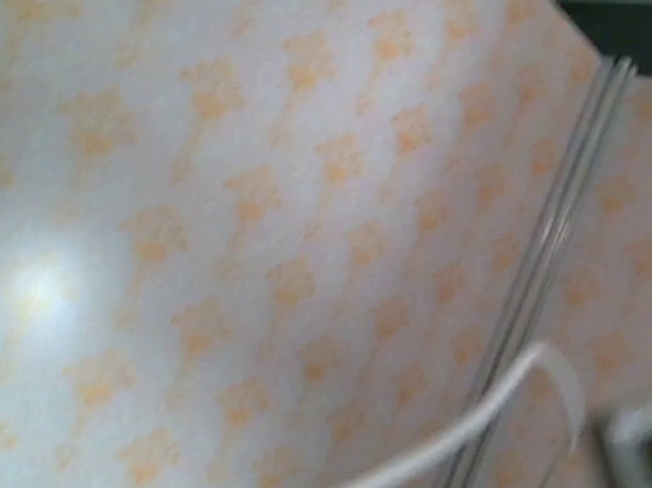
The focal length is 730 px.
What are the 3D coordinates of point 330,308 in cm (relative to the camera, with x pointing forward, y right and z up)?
(73.1, 0.6, -6.4)

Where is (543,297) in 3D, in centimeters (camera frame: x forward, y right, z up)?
(89.6, 27.3, -6.6)

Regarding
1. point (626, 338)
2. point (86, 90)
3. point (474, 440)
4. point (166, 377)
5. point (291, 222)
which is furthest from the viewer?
point (474, 440)

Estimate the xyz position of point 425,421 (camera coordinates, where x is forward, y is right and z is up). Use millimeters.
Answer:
(861, 120, -214)

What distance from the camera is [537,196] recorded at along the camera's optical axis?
894 mm

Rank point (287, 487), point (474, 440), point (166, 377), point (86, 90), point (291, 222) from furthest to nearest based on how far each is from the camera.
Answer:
point (474, 440) > point (287, 487) > point (291, 222) > point (166, 377) > point (86, 90)

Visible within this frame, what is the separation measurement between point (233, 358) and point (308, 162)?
0.621ft

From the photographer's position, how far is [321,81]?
26.21 inches

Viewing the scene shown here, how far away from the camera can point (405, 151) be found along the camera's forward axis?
2.444 feet

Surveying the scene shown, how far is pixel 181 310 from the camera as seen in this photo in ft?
2.072

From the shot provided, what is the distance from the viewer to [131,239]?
591mm

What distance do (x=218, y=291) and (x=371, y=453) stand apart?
0.963 feet

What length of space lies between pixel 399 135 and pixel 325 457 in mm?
346

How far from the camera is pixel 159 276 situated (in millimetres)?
612

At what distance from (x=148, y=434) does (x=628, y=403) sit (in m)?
0.518

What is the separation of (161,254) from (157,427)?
0.153 metres

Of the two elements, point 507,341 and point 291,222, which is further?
point 507,341

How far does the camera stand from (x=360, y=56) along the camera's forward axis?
2.249 ft

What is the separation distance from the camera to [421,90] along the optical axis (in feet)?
2.426

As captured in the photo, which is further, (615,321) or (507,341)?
(507,341)

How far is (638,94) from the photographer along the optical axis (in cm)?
89.5

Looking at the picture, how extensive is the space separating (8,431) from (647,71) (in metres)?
3.503

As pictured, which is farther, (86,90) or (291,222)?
(291,222)
